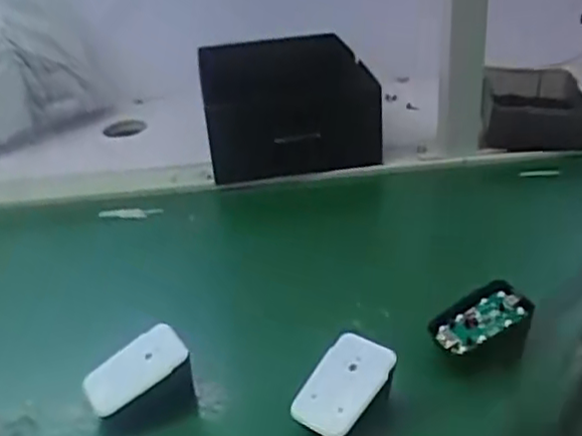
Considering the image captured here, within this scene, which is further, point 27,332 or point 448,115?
point 448,115

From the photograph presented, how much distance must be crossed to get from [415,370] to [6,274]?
475mm

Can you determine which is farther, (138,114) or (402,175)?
(138,114)

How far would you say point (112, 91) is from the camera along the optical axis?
90.6 centimetres

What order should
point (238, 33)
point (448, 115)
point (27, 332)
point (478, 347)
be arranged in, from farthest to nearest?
point (448, 115), point (238, 33), point (27, 332), point (478, 347)

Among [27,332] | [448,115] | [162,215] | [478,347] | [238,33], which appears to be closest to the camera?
[478,347]

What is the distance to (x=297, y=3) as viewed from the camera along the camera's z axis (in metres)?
0.68

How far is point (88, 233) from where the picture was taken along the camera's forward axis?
71.1 cm

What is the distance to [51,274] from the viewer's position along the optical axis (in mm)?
739

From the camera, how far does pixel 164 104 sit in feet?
2.75

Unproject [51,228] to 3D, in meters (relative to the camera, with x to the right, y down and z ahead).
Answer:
(-0.248, 0.011, 0.706)

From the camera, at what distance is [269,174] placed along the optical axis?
73.9cm

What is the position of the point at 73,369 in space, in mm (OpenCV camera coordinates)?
(-254, 177, 797)

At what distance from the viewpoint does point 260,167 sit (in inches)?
29.08

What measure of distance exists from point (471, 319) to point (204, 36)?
0.60 metres

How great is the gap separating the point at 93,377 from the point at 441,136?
2.424 ft

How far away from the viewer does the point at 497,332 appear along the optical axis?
475 mm

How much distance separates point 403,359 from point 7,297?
1.561ft

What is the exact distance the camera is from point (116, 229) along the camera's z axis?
27.74 inches

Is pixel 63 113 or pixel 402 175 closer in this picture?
pixel 402 175

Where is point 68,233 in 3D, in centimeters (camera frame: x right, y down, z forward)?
(-23.2, 1.6, 71.1)

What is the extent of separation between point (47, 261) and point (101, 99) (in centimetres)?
26.1

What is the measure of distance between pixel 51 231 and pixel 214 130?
0.20 metres
